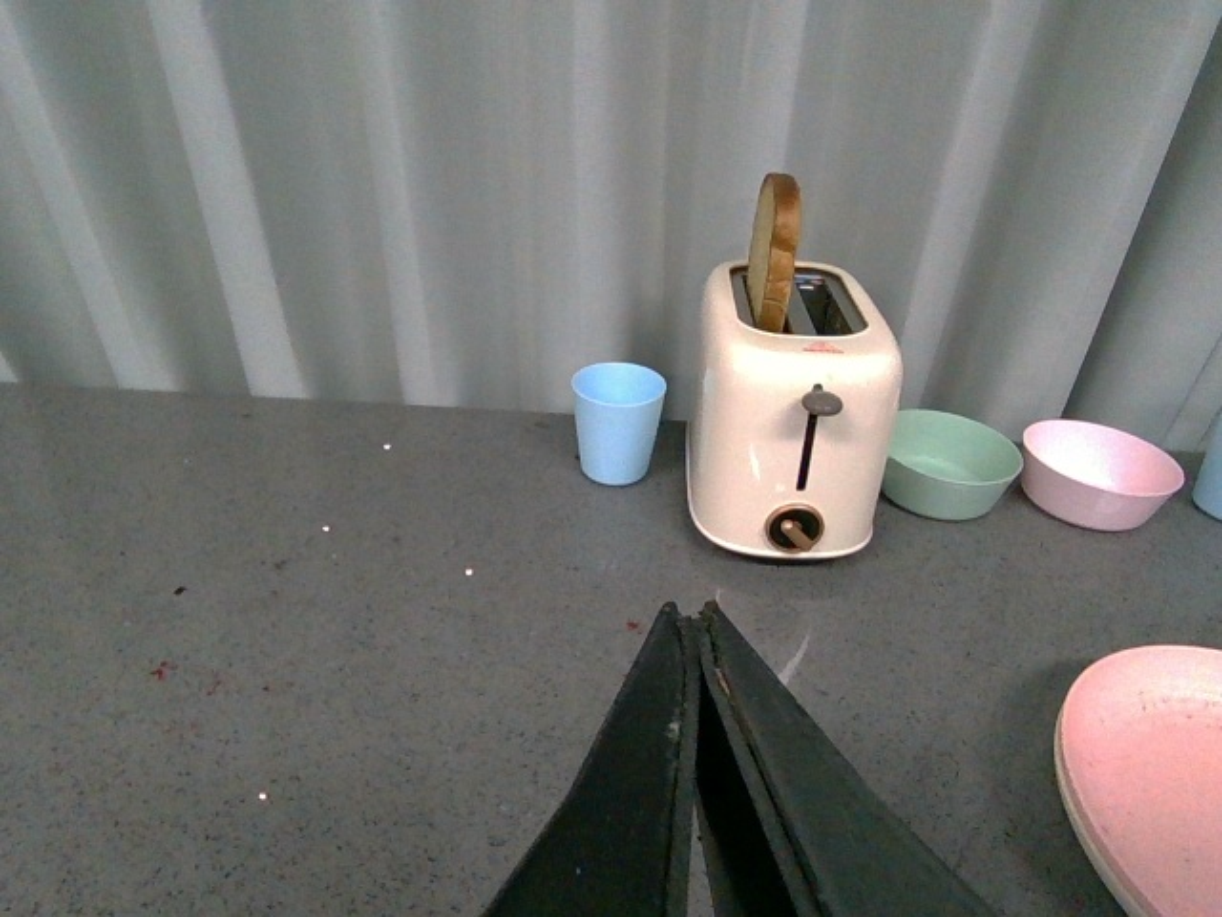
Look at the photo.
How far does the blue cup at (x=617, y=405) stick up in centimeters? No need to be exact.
The blue cup at (x=617, y=405) rises 8 cm from the table.
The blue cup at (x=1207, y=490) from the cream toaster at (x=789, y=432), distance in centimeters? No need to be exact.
The estimated distance from the cream toaster at (x=789, y=432) to the blue cup at (x=1207, y=490) is 42 cm.
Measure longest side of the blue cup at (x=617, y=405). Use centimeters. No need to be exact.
Based on the photo, the length of the blue cup at (x=617, y=405) is estimated at 10 cm.
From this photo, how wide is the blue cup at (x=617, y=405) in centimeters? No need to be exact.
The blue cup at (x=617, y=405) is roughly 6 cm across.
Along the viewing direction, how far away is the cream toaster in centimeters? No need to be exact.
Judging by eye, the cream toaster is 49 cm from the camera.
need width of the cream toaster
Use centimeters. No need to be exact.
The physical width of the cream toaster comes out to 13 cm.
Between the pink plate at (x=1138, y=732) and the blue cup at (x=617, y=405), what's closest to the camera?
In the depth comparison of the pink plate at (x=1138, y=732) and the blue cup at (x=617, y=405), the closer one is the pink plate.
